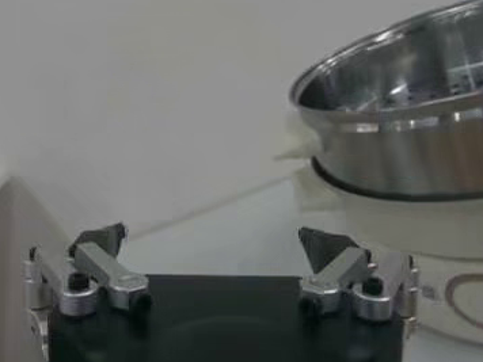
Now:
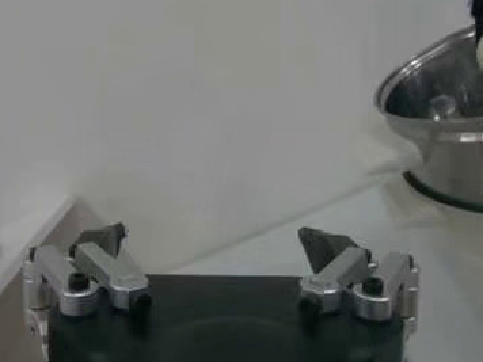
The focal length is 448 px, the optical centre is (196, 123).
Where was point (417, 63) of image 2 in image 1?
[332, 61]
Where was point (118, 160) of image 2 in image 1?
[54, 140]
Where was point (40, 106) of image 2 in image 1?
out of view
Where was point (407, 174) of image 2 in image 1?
[314, 161]
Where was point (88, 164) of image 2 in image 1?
[23, 143]
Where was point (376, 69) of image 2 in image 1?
[306, 65]
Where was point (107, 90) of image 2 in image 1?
[46, 69]
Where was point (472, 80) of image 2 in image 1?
[379, 78]
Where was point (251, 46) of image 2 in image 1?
[190, 35]
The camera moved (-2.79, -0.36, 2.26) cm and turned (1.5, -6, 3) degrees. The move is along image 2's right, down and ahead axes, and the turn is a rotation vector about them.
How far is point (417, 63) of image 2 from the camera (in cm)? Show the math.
In image 1: (332, 61)
Lens distortion: small
Without the rotation = (332, 61) rotated by (-1.5, 6, -3) degrees = (381, 62)
Disparity in x = 381 − 417 = -36 px
Pixels from centre = 381 − 196 = 185 px
Depth = (focal length × move right − pixels from centre × move ahead) ÷ disparity = (448 × (-2.79) − 185 × 2.26) ÷ (-36) = (-1249.92 − 418.1) ÷ (-36) = -1668.02 ÷ (-36) = 46.3 cm
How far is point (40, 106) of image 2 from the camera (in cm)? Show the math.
In image 1: out of view, so can't triangulate
Estimated depth ≈ 74.7 cm
